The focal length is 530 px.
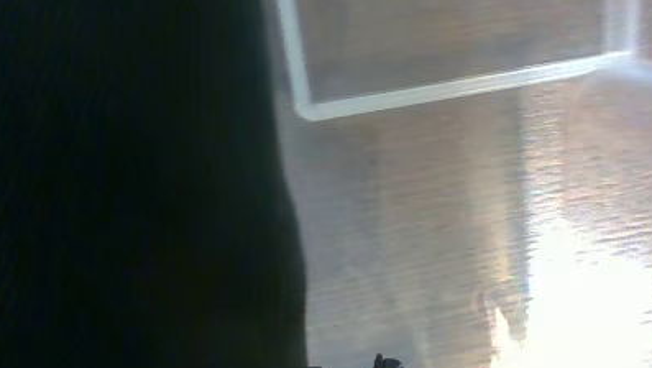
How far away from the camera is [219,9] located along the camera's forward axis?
0.11 metres

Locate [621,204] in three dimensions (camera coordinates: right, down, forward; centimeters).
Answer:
(7.7, 0.5, 13.8)

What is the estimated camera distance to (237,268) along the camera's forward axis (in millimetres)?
126

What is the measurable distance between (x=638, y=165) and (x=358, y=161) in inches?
2.88

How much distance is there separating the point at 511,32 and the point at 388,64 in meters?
0.03

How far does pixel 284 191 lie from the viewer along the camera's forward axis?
0.12 meters

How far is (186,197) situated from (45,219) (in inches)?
1.22

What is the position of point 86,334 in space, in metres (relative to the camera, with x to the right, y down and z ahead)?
(-0.058, 0.036, 0.127)

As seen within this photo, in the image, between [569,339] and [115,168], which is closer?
[115,168]

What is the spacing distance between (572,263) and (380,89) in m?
0.07

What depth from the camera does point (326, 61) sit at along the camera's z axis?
0.12 metres

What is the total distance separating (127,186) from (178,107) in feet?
0.07

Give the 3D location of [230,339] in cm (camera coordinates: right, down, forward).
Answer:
(-2.4, 3.9, 13.1)

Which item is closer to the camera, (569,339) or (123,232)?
(123,232)

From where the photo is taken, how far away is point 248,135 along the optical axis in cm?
11.9

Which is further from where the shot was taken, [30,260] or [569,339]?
[569,339]

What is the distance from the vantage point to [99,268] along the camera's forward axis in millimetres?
123

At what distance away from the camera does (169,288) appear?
12.7 centimetres

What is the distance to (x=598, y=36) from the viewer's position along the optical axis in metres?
0.13

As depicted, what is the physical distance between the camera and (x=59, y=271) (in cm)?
12.1

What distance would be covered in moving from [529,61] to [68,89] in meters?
0.10
